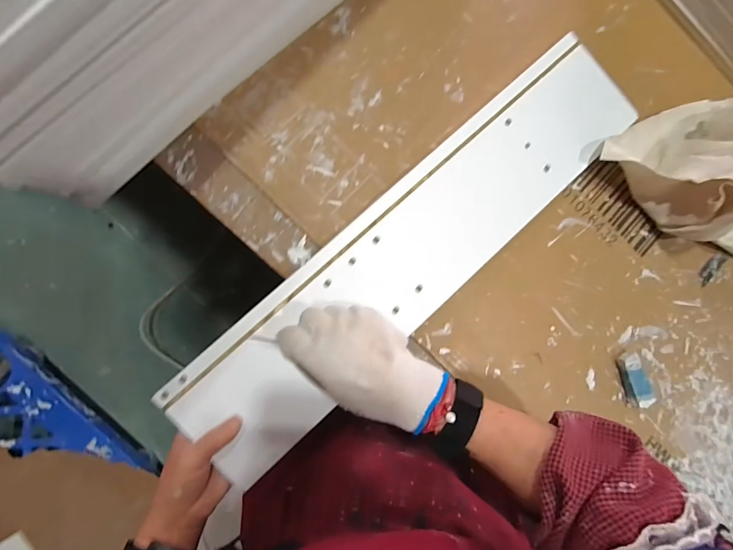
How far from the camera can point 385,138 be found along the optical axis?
39.7cm

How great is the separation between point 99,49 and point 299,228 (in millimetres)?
199

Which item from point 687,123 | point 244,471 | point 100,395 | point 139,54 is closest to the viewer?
point 139,54

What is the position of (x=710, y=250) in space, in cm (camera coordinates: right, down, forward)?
(39.8, -2.8, 43.6)

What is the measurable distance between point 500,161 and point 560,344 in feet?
0.673

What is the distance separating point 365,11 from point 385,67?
0.200 feet

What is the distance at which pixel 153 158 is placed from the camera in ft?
1.169

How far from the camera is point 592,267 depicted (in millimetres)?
417

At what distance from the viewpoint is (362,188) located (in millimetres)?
390

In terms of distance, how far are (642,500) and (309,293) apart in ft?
0.963

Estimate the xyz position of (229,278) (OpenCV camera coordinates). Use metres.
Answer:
(-0.411, 0.011, 1.156)

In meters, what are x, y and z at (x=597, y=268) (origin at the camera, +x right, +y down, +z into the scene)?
(0.255, -0.006, 0.417)

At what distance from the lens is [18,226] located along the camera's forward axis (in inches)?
40.20

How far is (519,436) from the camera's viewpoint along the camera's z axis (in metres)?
0.279

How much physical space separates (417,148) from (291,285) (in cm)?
19.1

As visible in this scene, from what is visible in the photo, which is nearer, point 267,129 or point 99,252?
point 267,129

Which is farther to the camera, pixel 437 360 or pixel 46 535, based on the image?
pixel 46 535

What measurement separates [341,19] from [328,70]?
0.183 ft

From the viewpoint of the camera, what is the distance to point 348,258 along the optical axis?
1.223 ft

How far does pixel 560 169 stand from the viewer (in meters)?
0.404

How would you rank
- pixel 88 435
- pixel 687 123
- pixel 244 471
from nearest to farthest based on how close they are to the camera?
pixel 244 471 → pixel 687 123 → pixel 88 435

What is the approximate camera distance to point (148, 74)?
28.0 cm

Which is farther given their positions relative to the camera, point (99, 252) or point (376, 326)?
point (99, 252)
